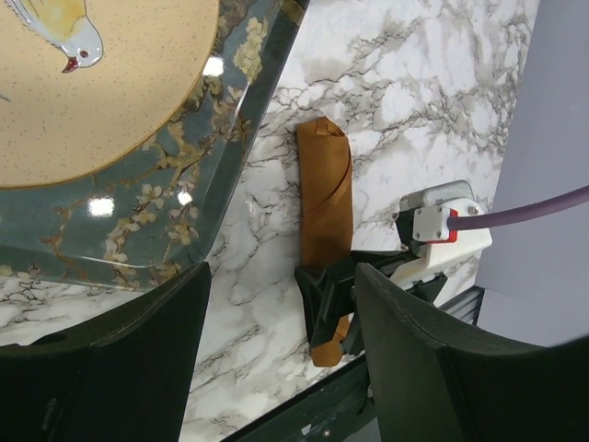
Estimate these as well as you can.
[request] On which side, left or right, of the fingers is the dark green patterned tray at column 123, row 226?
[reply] left
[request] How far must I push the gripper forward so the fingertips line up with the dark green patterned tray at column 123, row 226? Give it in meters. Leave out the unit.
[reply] 0.067
